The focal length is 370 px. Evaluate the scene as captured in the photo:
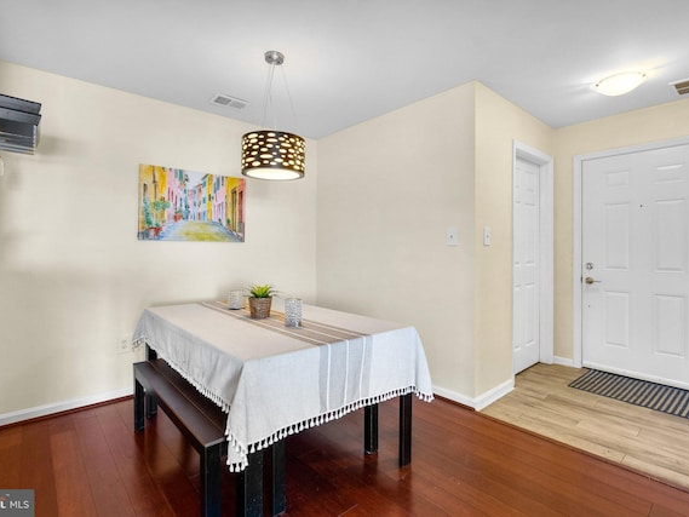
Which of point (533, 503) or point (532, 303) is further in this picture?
point (532, 303)

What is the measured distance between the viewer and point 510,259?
3095 millimetres

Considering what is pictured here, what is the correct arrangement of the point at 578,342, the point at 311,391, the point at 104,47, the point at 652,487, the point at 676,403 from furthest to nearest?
the point at 578,342 > the point at 676,403 > the point at 104,47 > the point at 652,487 > the point at 311,391

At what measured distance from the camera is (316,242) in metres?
4.21

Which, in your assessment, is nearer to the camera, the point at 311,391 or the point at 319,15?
the point at 311,391

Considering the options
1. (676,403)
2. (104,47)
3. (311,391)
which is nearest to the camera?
(311,391)

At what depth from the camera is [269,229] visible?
3787mm

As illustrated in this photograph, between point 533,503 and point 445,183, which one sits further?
point 445,183

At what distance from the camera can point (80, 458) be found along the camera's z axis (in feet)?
6.68

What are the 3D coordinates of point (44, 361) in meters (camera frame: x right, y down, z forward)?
(-2.11, 0.72, 2.53)

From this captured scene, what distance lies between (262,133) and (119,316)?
1913 mm

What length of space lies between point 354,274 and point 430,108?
1.69 meters

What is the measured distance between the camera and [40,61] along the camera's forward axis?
2.38 metres

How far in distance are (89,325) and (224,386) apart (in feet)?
6.12

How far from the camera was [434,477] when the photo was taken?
1.93m

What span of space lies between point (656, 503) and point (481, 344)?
1.23m

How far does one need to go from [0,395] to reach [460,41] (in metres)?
3.70

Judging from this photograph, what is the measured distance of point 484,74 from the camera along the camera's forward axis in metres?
2.60

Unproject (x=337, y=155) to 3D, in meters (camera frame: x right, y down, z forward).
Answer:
(-0.08, -1.11, 3.94)

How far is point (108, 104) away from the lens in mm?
2763

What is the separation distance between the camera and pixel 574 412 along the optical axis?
2.71 meters

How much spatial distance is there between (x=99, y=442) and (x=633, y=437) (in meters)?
3.33

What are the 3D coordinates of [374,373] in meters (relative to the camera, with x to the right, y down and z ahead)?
(0.15, 0.57, 1.82)
